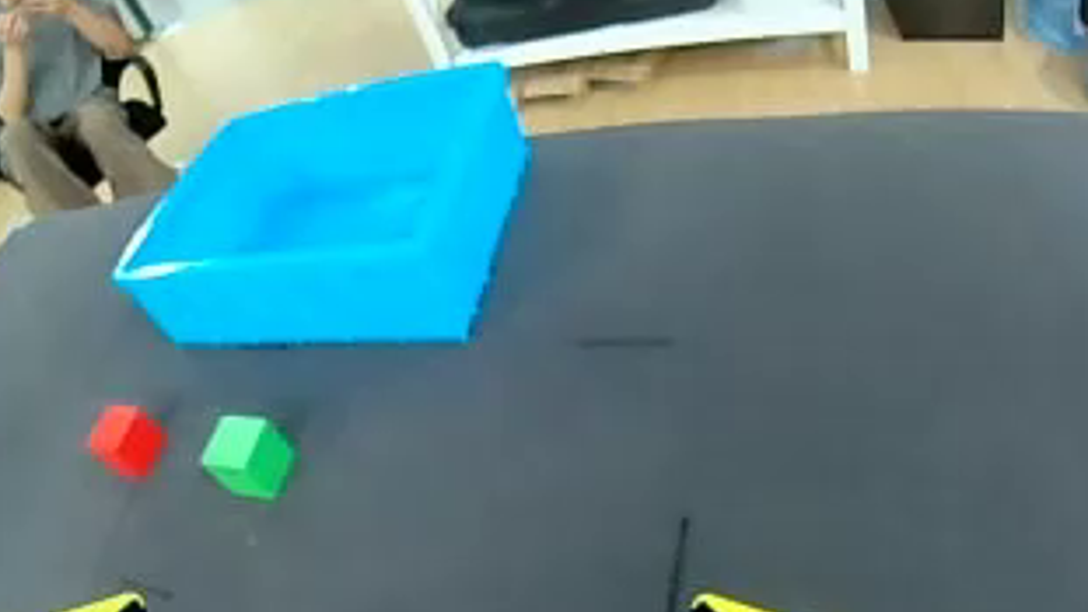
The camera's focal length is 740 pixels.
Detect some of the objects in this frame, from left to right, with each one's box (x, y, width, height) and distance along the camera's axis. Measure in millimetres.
1. red cube: [87, 402, 81, 77]; 403 mm
2. blue plastic bin: [115, 63, 413, 283]; 493 mm
3. green cube: [199, 416, 98, 84]; 351 mm
4. white storage shelf: [455, 0, 392, 66]; 1587 mm

